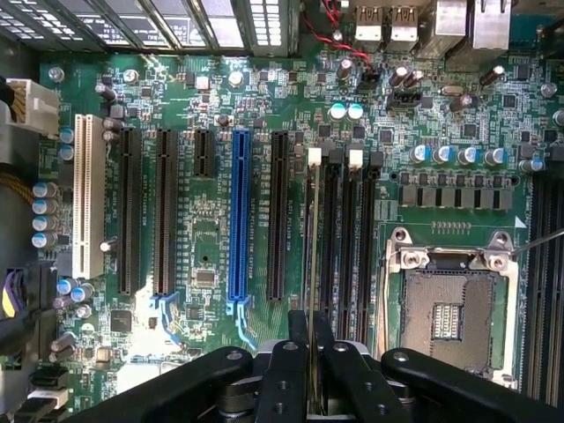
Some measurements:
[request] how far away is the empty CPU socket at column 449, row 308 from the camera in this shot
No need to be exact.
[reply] The camera is separated from the empty CPU socket at column 449, row 308 by 0.19 meters.
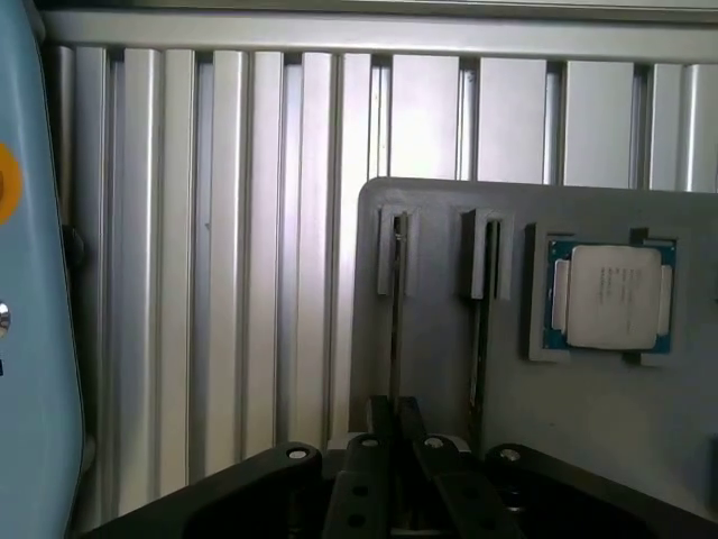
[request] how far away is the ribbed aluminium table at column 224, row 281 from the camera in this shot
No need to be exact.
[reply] The camera is separated from the ribbed aluminium table at column 224, row 281 by 0.20 meters.
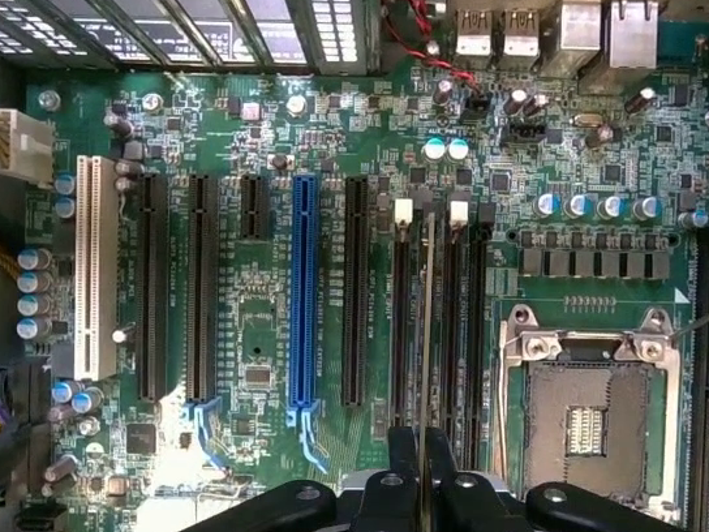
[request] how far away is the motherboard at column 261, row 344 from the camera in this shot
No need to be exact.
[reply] The camera is separated from the motherboard at column 261, row 344 by 0.21 meters.
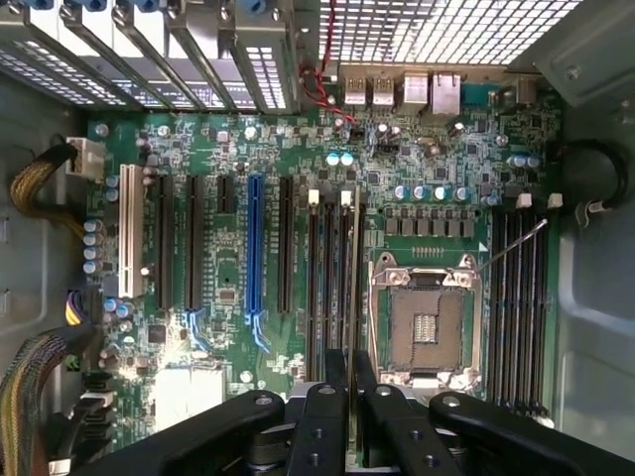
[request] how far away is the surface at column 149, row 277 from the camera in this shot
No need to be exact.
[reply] The camera is separated from the surface at column 149, row 277 by 0.26 meters.
